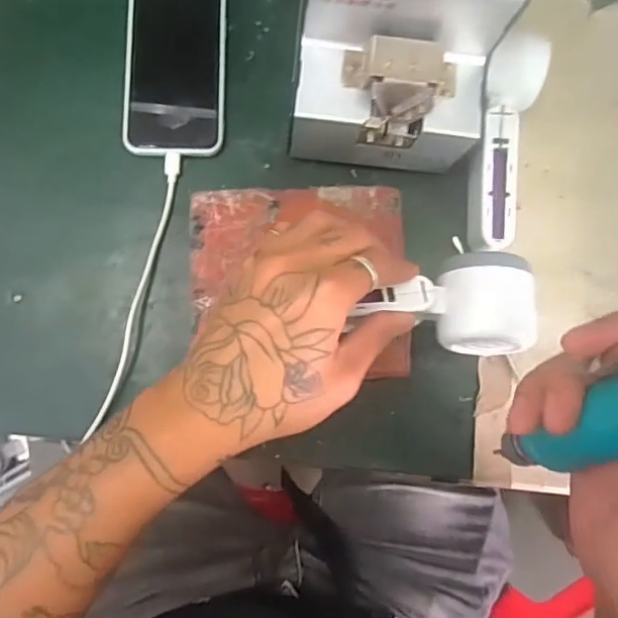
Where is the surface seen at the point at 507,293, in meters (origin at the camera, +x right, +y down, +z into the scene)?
(0.122, -0.011, 0.350)

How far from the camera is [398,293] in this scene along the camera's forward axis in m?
0.338

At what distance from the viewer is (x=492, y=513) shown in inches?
23.07

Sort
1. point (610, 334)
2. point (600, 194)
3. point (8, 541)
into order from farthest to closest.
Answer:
point (600, 194) > point (8, 541) > point (610, 334)

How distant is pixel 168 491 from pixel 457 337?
0.624 feet

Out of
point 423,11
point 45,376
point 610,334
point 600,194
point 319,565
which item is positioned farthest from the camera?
point 319,565

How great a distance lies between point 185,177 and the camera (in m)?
0.418

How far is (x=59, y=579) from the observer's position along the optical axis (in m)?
0.281

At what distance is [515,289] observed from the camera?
1.147 ft

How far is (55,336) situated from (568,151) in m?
0.419

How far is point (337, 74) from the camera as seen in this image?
352 millimetres

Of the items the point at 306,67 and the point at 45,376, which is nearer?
the point at 306,67

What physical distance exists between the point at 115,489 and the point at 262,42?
342 mm

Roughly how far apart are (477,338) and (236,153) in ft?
0.730

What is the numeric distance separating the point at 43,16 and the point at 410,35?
29.0 centimetres

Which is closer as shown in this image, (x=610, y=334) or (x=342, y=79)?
(x=610, y=334)

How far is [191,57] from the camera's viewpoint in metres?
0.418

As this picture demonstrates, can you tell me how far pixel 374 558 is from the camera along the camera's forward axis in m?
0.567

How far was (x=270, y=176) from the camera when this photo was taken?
42.8cm

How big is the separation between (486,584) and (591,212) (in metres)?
0.355

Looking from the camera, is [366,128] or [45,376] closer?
[366,128]

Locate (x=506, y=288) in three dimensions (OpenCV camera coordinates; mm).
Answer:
(122, -14, 349)

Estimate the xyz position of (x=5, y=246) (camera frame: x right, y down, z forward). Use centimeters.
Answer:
(-22.8, -4.8, 41.6)
